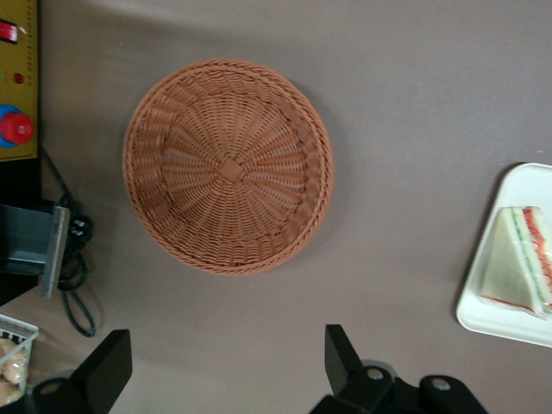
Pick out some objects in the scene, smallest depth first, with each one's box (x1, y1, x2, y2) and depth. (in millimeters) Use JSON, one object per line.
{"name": "wrapped sandwich", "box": [480, 207, 552, 318], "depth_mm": 432}
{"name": "yellow control box", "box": [0, 0, 39, 162], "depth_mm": 457}
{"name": "white rectangular tray", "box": [456, 163, 552, 347], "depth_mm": 463}
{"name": "brown wicker basket", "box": [123, 59, 334, 275], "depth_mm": 486}
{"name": "white plastic basket", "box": [0, 314, 39, 392], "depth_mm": 613}

